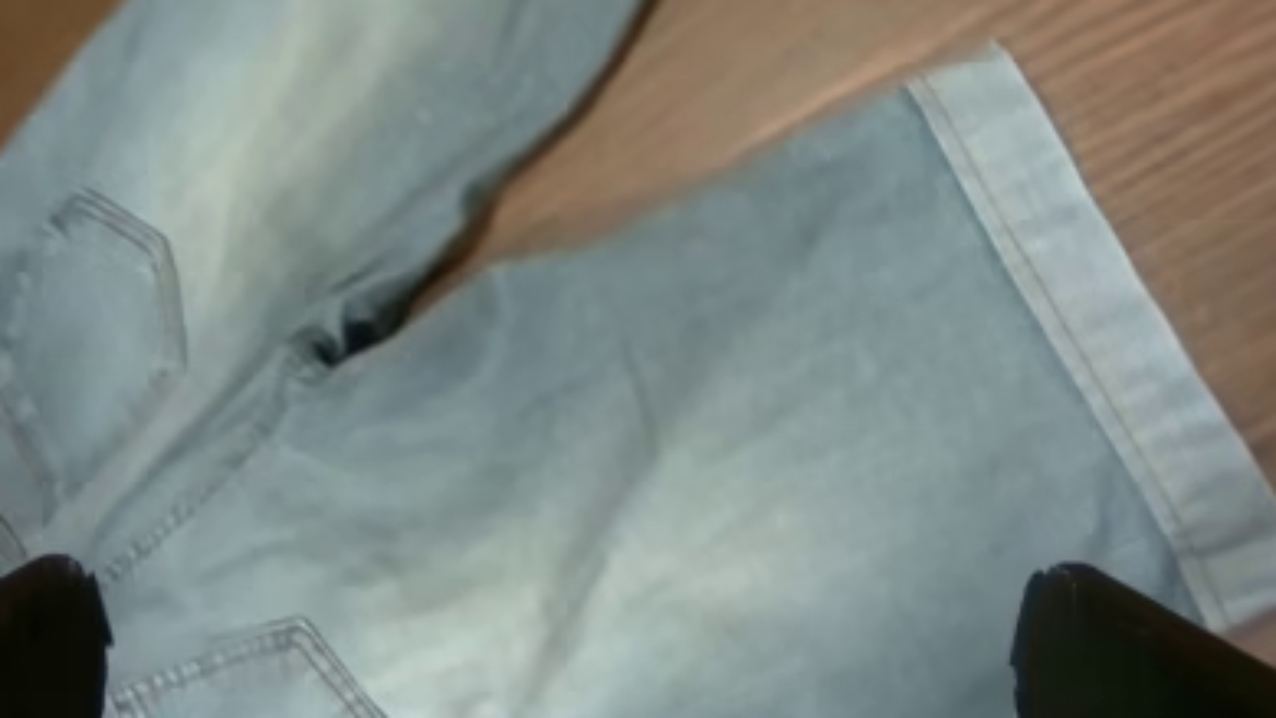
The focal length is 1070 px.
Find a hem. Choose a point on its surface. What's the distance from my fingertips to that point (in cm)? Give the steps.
Where the fingertips would meet: at (555, 619), depth: about 9.5 cm
Hem: at (1182, 450), depth: about 33.4 cm
Ahead = object depth - fingertip depth = 33.4 - 9.5 = 23.9 cm
Right of the fingertips: about 19.8 cm
Down from the fingertips: about 3.6 cm
Total distance = sqrt(ahead^2 + right^2 + down^2) = sqrt(23.9^2 + 19.8^2 + 3.6^2) = 31.2 cm
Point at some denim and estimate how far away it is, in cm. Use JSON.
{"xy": [562, 549], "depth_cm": 40.7}
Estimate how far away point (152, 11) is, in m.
0.53
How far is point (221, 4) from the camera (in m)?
0.51
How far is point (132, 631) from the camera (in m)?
0.48
